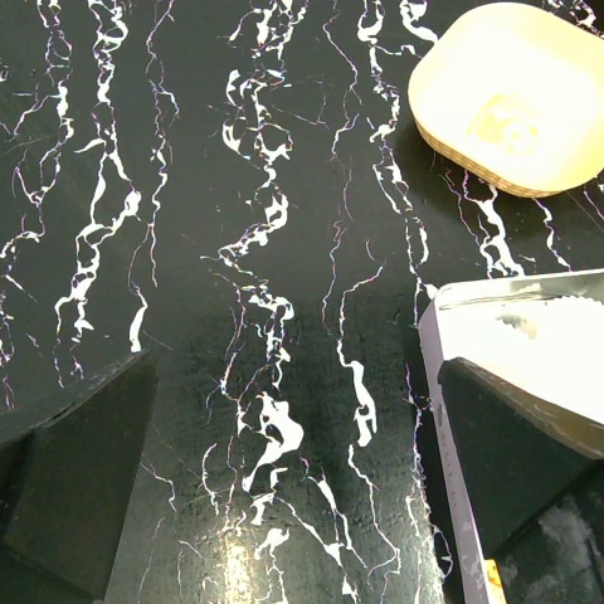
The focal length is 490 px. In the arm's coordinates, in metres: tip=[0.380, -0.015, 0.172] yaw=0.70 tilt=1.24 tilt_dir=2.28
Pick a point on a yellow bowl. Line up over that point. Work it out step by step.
Yellow bowl: at (522, 97)
Going straight down, the gripper lands at: (311, 435)
Error right in the picture: about 0.160 m
Error up in the picture: about 0.250 m
Picture right, in the arm's axes = (cos(yaw), sin(yaw)) = (cos(0.70), sin(0.70)) = (0.765, 0.644)
Picture up, in the arm's axes = (-sin(yaw), cos(yaw)) = (-0.644, 0.765)
Move = error right * picture right + error up * picture up = 0.160 * (0.765, 0.644) + 0.250 * (-0.644, 0.765) = (-0.039, 0.294) m
New position = tip + move = (0.380, -0.015) + (-0.039, 0.294) = (0.341, 0.279) m
Distance to move = sqrt((-0.039)^2 + 0.294^2) = 0.297 m
Already lined up (within 0.02 m)? 0.297 >= 0.02, so no
